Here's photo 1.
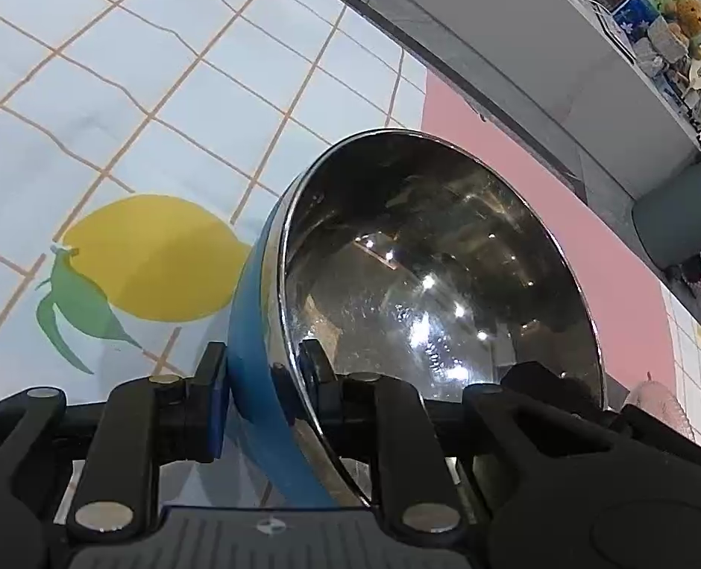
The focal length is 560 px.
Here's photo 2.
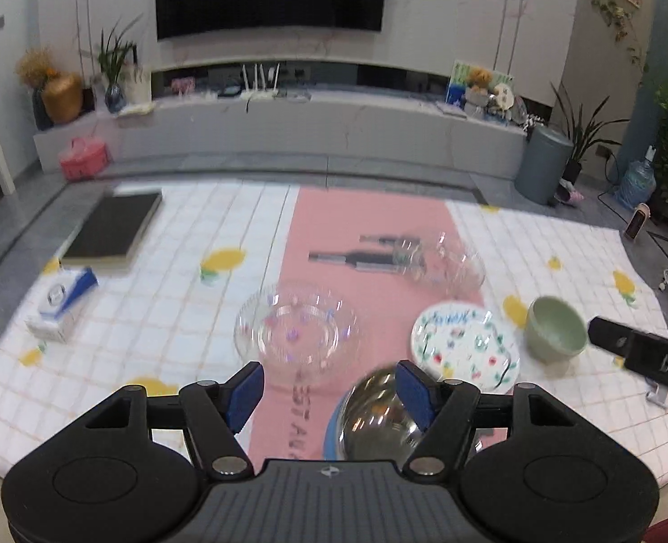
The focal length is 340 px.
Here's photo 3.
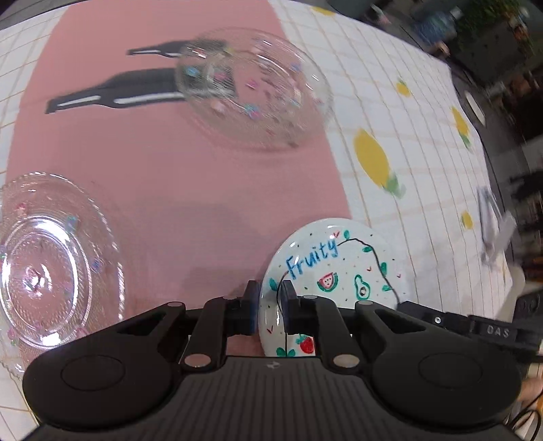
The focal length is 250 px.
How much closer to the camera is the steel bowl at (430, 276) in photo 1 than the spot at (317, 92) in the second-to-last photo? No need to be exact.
140 centimetres
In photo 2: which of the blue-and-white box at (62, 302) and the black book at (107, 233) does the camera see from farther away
the black book
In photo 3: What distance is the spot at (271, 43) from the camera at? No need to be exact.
23 centimetres
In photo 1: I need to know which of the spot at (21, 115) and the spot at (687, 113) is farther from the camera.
the spot at (687, 113)
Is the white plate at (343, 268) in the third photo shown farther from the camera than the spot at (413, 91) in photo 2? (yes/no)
no
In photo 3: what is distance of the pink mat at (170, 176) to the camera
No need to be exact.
16 centimetres
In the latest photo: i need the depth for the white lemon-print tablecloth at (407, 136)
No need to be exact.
28 centimetres
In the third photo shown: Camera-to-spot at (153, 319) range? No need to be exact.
8 centimetres
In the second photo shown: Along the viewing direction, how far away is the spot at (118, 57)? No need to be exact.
136 centimetres
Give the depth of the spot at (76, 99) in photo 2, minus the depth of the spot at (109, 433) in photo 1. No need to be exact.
137 centimetres
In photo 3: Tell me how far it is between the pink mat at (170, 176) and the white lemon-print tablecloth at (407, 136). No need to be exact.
28 centimetres
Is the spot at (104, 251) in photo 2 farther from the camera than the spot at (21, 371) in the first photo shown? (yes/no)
yes
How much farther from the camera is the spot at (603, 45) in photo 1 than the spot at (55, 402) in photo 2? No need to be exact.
104 centimetres
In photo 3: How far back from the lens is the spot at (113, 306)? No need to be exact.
13 centimetres
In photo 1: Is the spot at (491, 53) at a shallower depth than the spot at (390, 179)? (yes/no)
no
